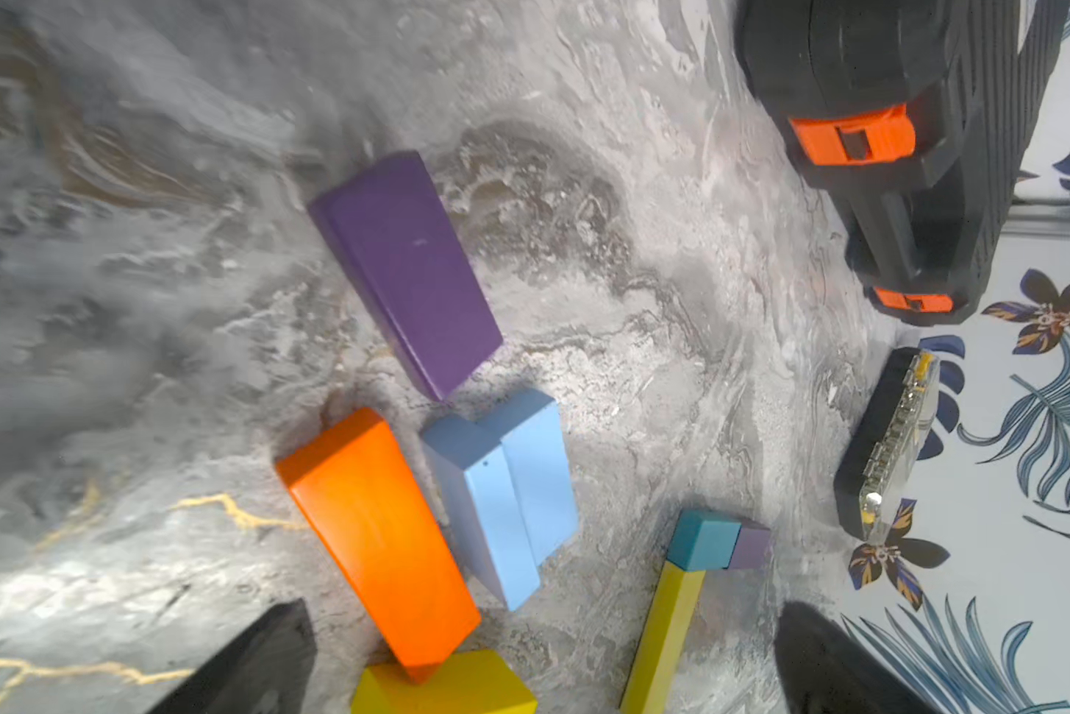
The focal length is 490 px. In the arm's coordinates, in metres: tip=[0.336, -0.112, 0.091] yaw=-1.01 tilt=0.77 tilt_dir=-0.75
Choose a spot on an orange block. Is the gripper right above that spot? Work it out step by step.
Orange block: pixel (350, 480)
Where the gripper would land: (386, 495)
Offset right in the image ≈ -0.009 m
Offset up in the image ≈ 0.008 m
Image right, in the arm's axes = (cos(yaw), sin(yaw)) = (cos(-1.01), sin(-1.01)) = (0.532, -0.847)
Image up, in the arm's axes = (-sin(yaw), cos(yaw)) = (0.847, 0.532)
Move = offset right × image right + offset up × image up = -0.009 × (0.532, -0.847) + 0.008 × (0.847, 0.532) = (0.002, 0.012) m
New position = tip + move = (0.336, -0.112) + (0.002, 0.012) = (0.338, -0.100) m
Distance to move = √(0.002² + 0.012²) = 0.012 m
Lined up (within 0.02 m)? 0.012 < 0.02, so yes
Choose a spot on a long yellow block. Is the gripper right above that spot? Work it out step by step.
Long yellow block: pixel (679, 587)
Where the gripper would land: (386, 495)
Offset right in the image ≈ 0.170 m
Offset up in the image ≈ -0.128 m
Image right, in the arm's axes = (cos(yaw), sin(yaw)) = (cos(-1.01), sin(-1.01)) = (0.532, -0.847)
Image up, in the arm's axes = (-sin(yaw), cos(yaw)) = (0.847, 0.532)
Move = offset right × image right + offset up × image up = 0.170 × (0.532, -0.847) + (-0.128) × (0.847, 0.532) = (-0.018, -0.212) m
New position = tip + move = (0.336, -0.112) + (-0.018, -0.212) = (0.318, -0.324) m
Distance to move = √((-0.018)² + (-0.212)²) = 0.213 m
Lined up (within 0.02 m)? 0.213 ≥ 0.02, so no
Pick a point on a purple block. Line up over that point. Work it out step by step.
Purple block: pixel (384, 222)
Where the gripper would land: (386, 495)
Offset right in the image ≈ 0.006 m
Offset up in the image ≈ 0.070 m
Image right, in the arm's axes = (cos(yaw), sin(yaw)) = (cos(-1.01), sin(-1.01)) = (0.532, -0.847)
Image up, in the arm's axes = (-sin(yaw), cos(yaw)) = (0.847, 0.532)
Move = offset right × image right + offset up × image up = 0.006 × (0.532, -0.847) + 0.070 × (0.847, 0.532) = (0.062, 0.032) m
New position = tip + move = (0.336, -0.112) + (0.062, 0.032) = (0.398, -0.080) m
Distance to move = √(0.062² + 0.032²) = 0.070 m
Lined up to begin with (within 0.02 m)? 0.070 ≥ 0.02, so no
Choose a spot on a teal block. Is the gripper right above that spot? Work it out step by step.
Teal block: pixel (703, 541)
Where the gripper would land: (386, 495)
Offset right in the image ≈ 0.189 m
Offset up in the image ≈ -0.107 m
Image right, in the arm's axes = (cos(yaw), sin(yaw)) = (cos(-1.01), sin(-1.01)) = (0.532, -0.847)
Image up, in the arm's axes = (-sin(yaw), cos(yaw)) = (0.847, 0.532)
Move = offset right × image right + offset up × image up = 0.189 × (0.532, -0.847) + (-0.107) × (0.847, 0.532) = (0.010, -0.217) m
New position = tip + move = (0.336, -0.112) + (0.010, -0.217) = (0.346, -0.329) m
Distance to move = √(0.010² + (-0.217)²) = 0.217 m
Lined up (within 0.02 m)? 0.217 ≥ 0.02, so no
